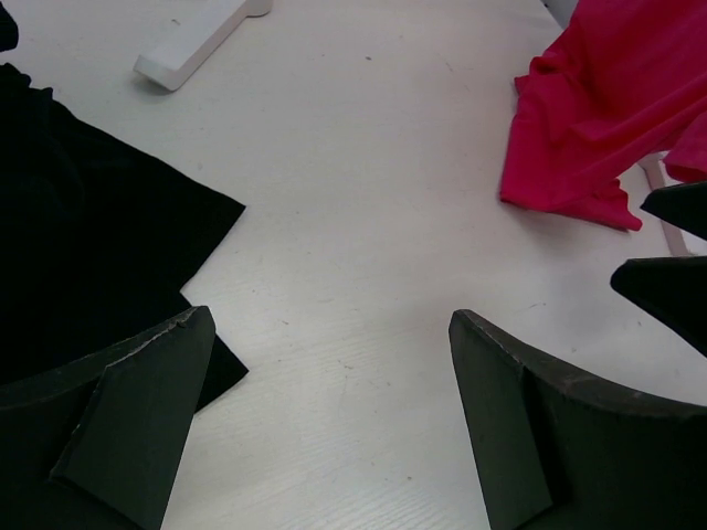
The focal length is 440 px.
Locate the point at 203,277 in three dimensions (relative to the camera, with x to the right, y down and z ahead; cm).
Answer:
(-10.4, 0.6, 32.0)

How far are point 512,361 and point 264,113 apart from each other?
0.376 metres

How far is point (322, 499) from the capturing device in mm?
278

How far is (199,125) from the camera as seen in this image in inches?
15.00

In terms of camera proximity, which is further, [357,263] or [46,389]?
[357,263]

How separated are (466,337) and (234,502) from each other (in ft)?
0.682

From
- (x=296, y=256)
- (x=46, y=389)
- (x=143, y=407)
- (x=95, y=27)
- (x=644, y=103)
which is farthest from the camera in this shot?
(x=644, y=103)

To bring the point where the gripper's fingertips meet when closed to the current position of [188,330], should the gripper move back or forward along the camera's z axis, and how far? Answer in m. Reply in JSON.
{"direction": "back", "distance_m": 0.020}

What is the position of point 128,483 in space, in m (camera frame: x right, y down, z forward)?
(-0.048, 0.048, 0.096)

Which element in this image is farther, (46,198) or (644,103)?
(644,103)

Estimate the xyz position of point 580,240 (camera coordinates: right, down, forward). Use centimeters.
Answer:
(25.6, -3.2, 46.8)

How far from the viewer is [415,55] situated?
528 millimetres

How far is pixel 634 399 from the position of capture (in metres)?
0.072

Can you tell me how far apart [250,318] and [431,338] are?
0.147 meters

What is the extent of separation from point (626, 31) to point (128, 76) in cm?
51.9

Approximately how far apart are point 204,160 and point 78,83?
12.4 cm

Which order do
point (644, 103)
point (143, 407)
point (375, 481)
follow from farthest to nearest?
point (644, 103) > point (375, 481) > point (143, 407)

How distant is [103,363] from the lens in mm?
94

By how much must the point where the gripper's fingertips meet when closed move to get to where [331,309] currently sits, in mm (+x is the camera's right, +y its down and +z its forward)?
(-5, 15, 191)

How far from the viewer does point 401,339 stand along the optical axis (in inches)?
13.68

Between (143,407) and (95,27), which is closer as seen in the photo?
(143,407)

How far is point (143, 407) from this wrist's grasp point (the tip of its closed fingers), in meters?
0.066

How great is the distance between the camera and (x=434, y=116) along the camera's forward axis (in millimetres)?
487

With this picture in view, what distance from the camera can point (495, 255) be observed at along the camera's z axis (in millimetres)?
420

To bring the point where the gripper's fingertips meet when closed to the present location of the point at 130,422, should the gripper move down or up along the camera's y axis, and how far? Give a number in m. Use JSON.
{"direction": "down", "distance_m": 0.018}

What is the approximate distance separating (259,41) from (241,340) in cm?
32.5

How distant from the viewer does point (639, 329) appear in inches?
17.12
